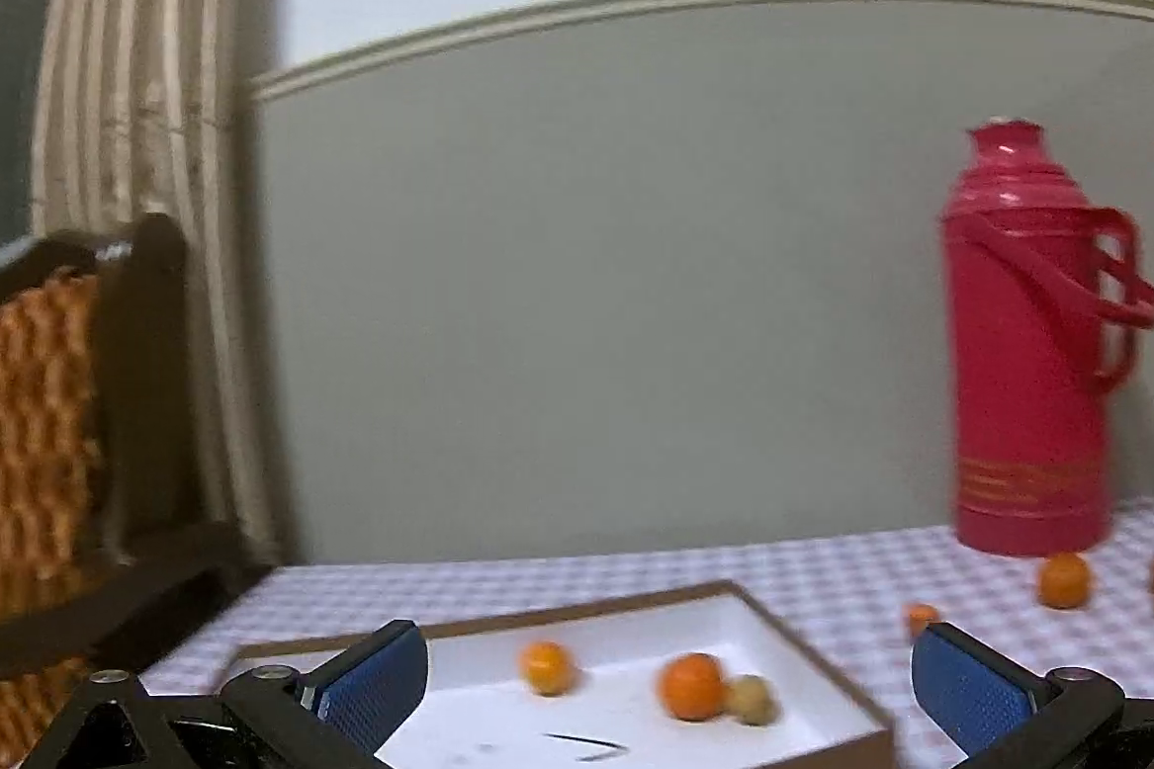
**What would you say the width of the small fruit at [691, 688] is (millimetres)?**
37 millimetres

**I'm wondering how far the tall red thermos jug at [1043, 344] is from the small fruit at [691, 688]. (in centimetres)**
39.0 centimetres

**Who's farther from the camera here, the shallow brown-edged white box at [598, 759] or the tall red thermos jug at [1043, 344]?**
The tall red thermos jug

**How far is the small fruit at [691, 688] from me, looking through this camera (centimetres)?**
38.2 centimetres

